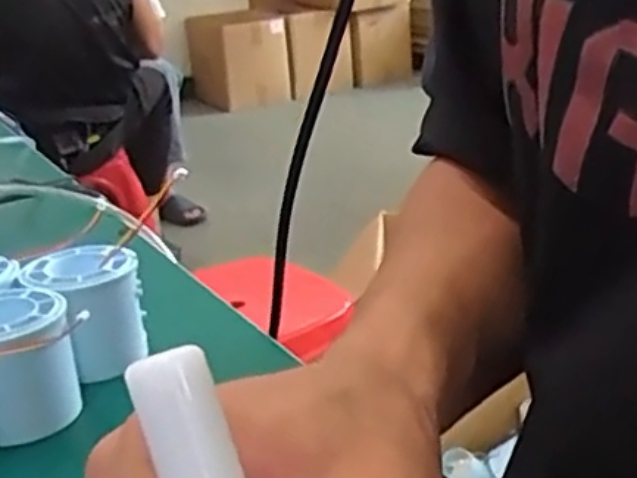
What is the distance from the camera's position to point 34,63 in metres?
1.688

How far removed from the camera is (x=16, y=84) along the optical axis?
1.683 metres

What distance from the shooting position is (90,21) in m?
1.688

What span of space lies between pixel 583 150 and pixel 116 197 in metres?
1.800

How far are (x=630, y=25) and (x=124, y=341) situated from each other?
11.70 inches

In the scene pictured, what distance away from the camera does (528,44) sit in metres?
0.235

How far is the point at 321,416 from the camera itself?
0.624 ft

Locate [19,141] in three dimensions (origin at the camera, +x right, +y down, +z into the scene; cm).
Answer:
(-30.1, -9.6, 89.6)

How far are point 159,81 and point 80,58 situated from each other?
404 millimetres

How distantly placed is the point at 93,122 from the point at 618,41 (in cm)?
166.8

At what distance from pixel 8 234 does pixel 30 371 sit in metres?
0.365

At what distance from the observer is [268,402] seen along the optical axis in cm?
19.1

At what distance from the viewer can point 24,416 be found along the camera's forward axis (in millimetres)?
369

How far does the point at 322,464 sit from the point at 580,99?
10.8 cm

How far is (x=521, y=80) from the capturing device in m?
0.243

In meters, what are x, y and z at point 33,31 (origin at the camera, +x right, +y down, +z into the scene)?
(-0.532, -0.384, 1.670)

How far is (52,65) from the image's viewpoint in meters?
1.704

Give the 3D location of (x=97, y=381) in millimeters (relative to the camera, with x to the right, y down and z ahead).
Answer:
(-105, 69, 414)
